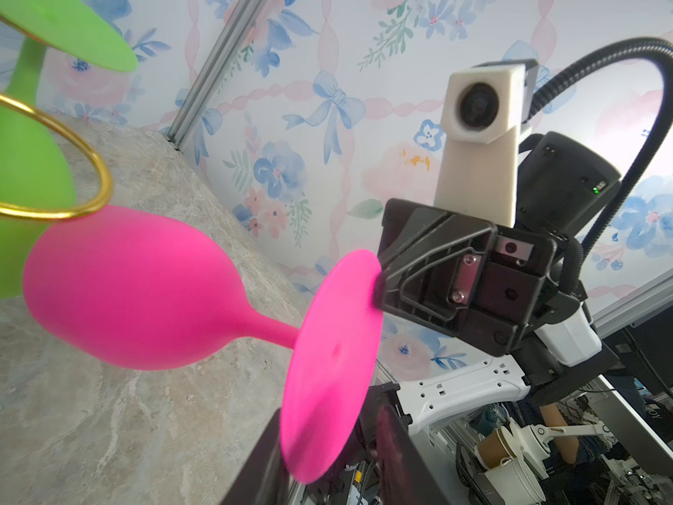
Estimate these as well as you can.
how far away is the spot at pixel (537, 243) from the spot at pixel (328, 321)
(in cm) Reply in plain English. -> I'd say 13.7 centimetres.
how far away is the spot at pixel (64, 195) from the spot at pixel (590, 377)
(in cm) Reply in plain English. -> I'd say 59.6 centimetres.
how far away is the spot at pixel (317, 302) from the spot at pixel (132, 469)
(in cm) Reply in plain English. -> I'd say 35.2 centimetres.
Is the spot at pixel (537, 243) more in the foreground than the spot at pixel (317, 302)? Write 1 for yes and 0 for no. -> 0
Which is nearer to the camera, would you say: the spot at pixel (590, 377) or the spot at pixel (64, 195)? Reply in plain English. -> That's the spot at pixel (64, 195).
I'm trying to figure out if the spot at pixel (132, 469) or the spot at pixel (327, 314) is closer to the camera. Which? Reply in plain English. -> Looks like the spot at pixel (327, 314).
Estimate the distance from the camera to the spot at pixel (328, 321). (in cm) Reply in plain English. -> 9.1 centimetres from the camera.
